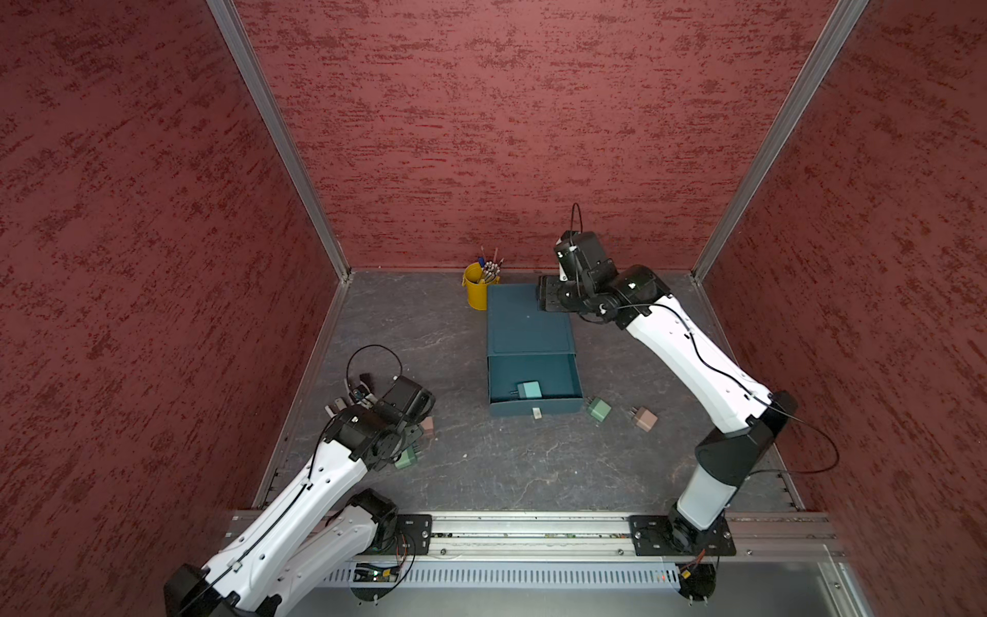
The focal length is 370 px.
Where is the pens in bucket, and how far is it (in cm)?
(492, 269), 100.4 cm
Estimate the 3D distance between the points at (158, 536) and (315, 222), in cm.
78.1
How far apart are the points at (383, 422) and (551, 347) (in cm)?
37.5
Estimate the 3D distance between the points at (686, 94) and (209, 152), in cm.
99.7
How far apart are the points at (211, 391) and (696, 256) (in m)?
1.344
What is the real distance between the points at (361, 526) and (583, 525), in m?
0.444
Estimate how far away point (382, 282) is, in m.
1.210
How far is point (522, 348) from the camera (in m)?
0.777
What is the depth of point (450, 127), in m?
0.896
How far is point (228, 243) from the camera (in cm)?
75.2
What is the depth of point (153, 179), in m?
0.593
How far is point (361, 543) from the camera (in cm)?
61.0
